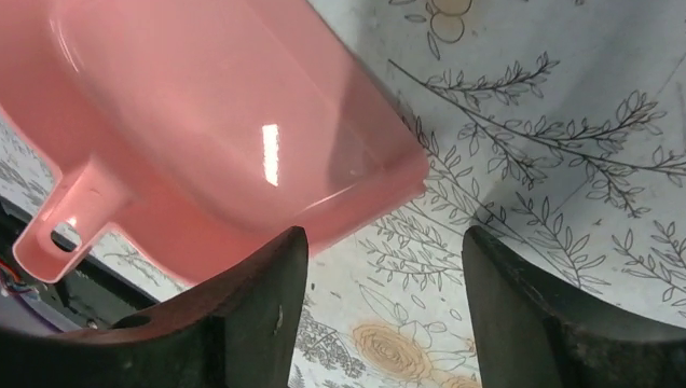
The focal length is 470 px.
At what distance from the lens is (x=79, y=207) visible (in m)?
0.21

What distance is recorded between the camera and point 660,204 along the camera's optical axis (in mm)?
110

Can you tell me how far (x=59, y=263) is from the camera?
244 mm

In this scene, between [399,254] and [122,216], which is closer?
[399,254]

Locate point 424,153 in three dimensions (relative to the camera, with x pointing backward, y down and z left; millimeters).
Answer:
(-137, -12, -24)

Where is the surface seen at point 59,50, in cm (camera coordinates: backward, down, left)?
(-19.6, -5.8, 11.3)

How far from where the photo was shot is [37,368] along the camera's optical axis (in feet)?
0.14

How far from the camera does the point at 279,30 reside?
139 mm

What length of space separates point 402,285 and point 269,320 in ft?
0.29

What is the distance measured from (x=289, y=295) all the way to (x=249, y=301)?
0.04m

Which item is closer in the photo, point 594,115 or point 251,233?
point 594,115

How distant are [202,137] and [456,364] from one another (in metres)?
0.14

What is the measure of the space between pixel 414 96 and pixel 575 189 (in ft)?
0.17

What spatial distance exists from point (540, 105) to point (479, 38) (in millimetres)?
23

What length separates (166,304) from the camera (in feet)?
0.29

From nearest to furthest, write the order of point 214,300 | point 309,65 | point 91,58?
point 214,300 → point 309,65 → point 91,58

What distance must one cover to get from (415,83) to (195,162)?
11.4 centimetres

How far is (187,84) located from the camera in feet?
0.58

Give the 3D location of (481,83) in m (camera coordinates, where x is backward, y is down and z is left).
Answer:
(-0.116, -0.028, -0.036)

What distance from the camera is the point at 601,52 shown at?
97 millimetres

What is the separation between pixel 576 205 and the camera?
0.403 ft

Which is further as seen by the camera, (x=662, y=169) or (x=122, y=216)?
(x=122, y=216)

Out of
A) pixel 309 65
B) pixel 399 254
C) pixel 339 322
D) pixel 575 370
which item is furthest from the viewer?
pixel 339 322
